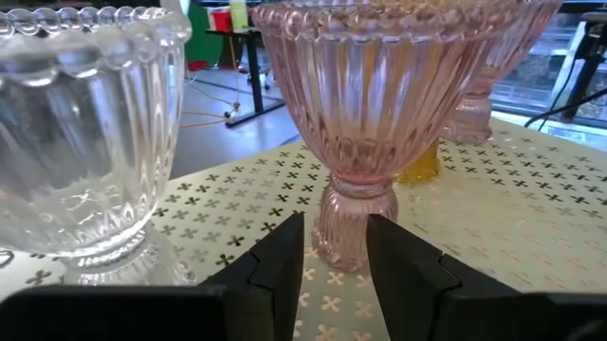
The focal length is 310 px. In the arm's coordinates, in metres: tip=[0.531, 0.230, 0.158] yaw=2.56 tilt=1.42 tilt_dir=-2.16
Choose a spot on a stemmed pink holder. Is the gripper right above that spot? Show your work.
Stemmed pink holder: at (380, 113)
Going straight down, the gripper lands at: (334, 227)
Offset right in the image ≈ 0.009 m
Offset up in the image ≈ -0.012 m (measured parallel to the ground, though from here the point appears above the landing spot)
Image right, in the arm's axes = (cos(yaw), sin(yaw)) = (cos(2.56), sin(2.56)) = (-0.836, 0.549)
Image up, in the arm's axes = (-sin(yaw), cos(yaw)) = (-0.549, -0.836)
Move = offset right · image right + offset up · image up = 0.009 · (-0.836, 0.549) + (-0.012) · (-0.549, -0.836) = (-0.001, 0.015) m
Target = tip + move = (0.531, 0.230) + (-0.001, 0.015) = (0.530, 0.245) m
Length of the move = √((-0.001)² + 0.015²) = 0.015 m
Lined up (within 0.02 m)? 0.015 < 0.02, so yes
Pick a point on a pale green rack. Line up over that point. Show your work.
Pale green rack: at (531, 218)
Going straight down, the gripper lands at: (334, 227)
Offset right in the image ≈ 0.094 m
Offset up in the image ≈ 0.026 m
Image right, in the arm's axes = (cos(yaw), sin(yaw)) = (cos(2.56), sin(2.56)) = (-0.836, 0.549)
Image up, in the arm's axes = (-sin(yaw), cos(yaw)) = (-0.549, -0.836)
Move = offset right · image right + offset up · image up = 0.094 · (-0.836, 0.549) + 0.026 · (-0.549, -0.836) = (-0.093, 0.030) m
Target = tip + move = (0.531, 0.230) + (-0.093, 0.030) = (0.438, 0.260) m
Length of the move = √((-0.093)² + 0.030²) = 0.098 m
Already lined up (within 0.02 m)? 0.098 ≥ 0.02, so no
